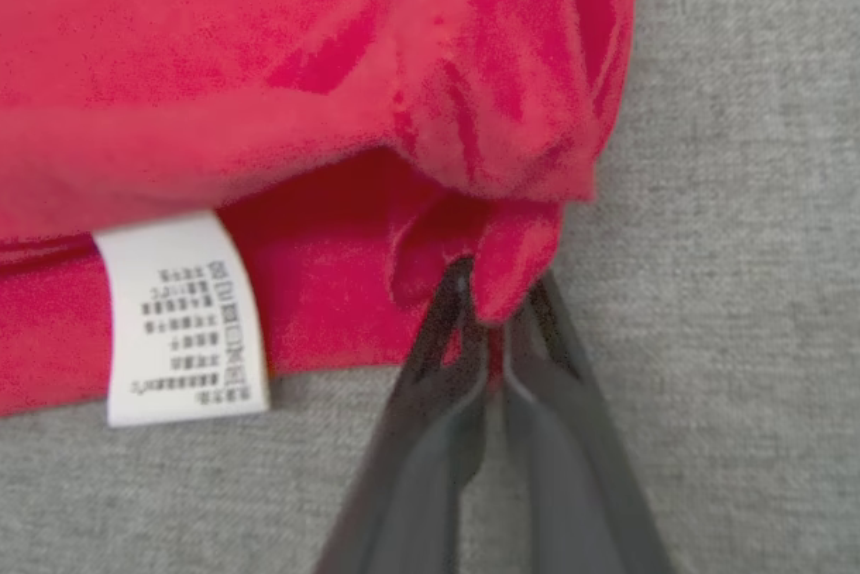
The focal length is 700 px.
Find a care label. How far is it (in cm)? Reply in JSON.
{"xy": [183, 319], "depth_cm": 10.2}
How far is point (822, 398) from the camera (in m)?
0.085
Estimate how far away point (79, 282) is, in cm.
11.9
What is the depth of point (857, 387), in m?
0.085
